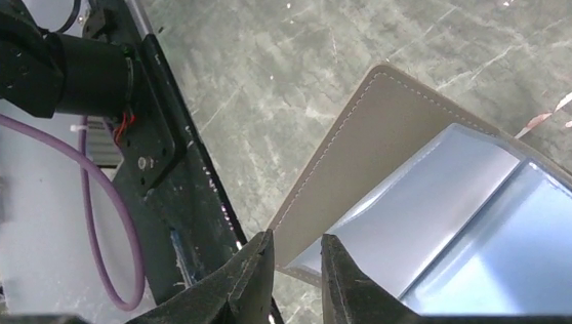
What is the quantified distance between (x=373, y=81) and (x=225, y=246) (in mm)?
205

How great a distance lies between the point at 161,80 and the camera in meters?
0.37

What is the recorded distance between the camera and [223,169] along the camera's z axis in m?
0.32

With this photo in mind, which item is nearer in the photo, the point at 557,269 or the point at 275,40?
the point at 557,269

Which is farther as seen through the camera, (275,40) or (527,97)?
(275,40)

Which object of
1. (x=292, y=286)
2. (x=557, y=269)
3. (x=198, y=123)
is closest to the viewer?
(x=557, y=269)

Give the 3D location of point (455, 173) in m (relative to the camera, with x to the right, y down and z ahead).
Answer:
(0.063, 0.004, 0.163)

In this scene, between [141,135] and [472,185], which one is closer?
[472,185]

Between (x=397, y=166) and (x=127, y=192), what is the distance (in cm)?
30.6

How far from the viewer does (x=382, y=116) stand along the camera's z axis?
14.9 centimetres

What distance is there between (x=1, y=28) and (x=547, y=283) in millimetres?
338

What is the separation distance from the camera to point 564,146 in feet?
0.56

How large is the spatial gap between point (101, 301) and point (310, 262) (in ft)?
1.10

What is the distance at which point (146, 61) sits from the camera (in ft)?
1.26

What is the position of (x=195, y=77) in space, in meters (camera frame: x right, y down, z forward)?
(-0.068, -0.064, 0.347)

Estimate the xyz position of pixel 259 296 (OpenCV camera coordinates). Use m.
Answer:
(-0.007, 0.035, 0.113)

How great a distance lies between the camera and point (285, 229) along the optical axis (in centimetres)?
17.4

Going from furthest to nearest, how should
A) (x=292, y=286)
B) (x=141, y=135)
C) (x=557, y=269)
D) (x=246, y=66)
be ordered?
(x=141, y=135)
(x=246, y=66)
(x=292, y=286)
(x=557, y=269)

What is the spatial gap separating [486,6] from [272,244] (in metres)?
0.14

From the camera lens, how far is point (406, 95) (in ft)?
0.48

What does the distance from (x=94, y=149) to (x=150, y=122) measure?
11.4 centimetres

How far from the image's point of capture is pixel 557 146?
17.3 centimetres

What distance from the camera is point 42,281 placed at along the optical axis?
55.9 cm
